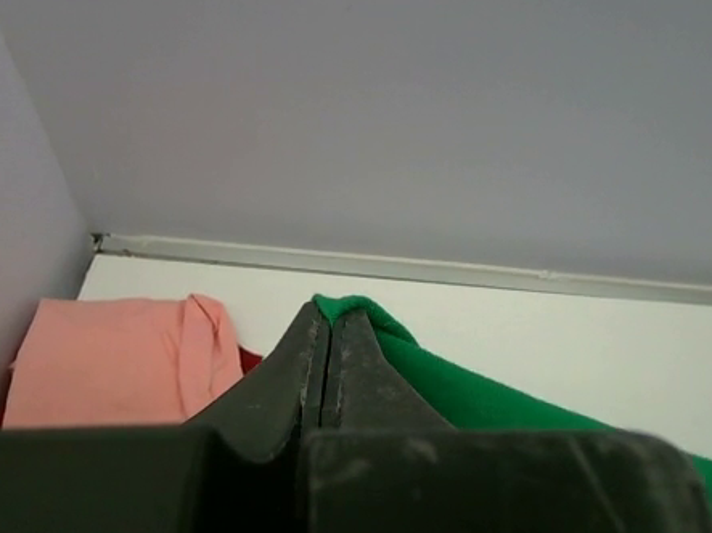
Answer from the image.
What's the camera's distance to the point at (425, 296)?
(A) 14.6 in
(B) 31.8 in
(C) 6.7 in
(B) 31.8 in

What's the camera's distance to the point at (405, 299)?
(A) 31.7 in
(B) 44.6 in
(A) 31.7 in

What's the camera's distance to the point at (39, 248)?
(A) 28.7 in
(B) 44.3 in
(A) 28.7 in

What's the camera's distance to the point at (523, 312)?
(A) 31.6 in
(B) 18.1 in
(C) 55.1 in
(A) 31.6 in

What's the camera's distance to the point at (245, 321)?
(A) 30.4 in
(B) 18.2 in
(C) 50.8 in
(A) 30.4 in

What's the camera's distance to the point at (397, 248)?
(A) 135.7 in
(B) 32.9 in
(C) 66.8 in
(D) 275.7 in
(B) 32.9 in

